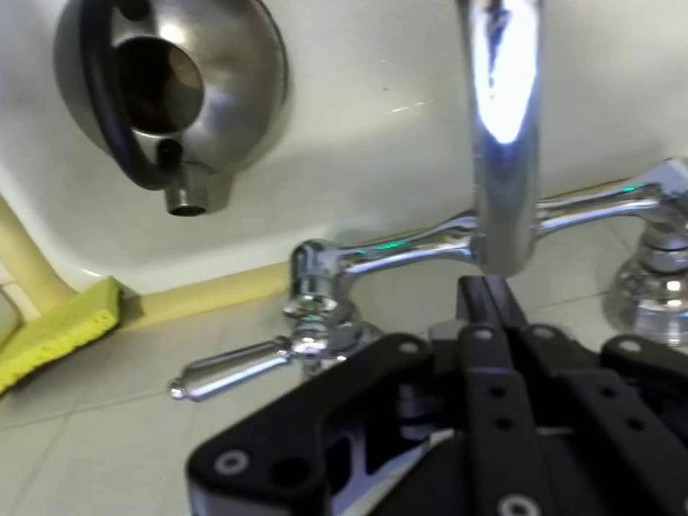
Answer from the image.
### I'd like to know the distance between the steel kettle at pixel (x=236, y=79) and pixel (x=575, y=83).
roughly 0.318 metres

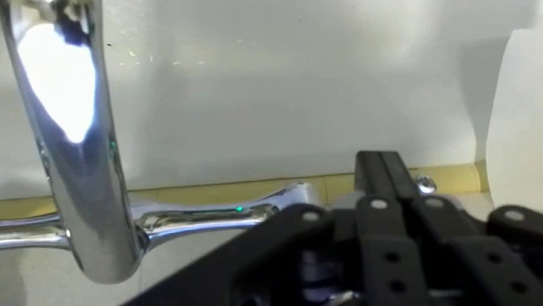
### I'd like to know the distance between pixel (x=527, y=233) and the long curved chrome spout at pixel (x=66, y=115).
roughly 0.144 metres

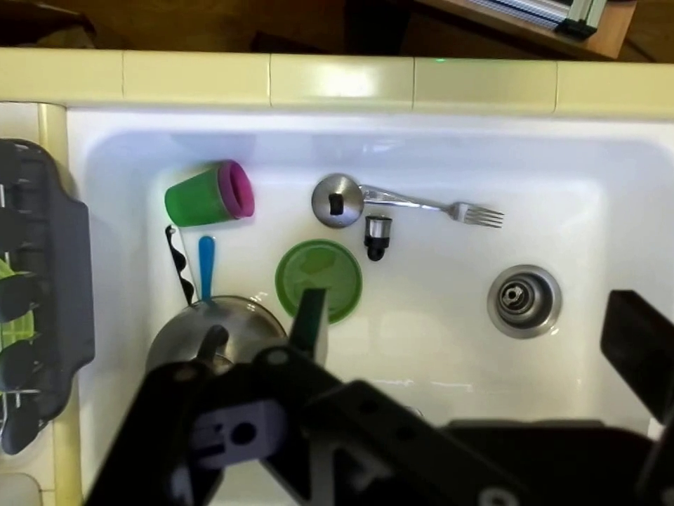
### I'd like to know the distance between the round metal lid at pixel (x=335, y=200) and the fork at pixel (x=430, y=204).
roughly 0.136 metres

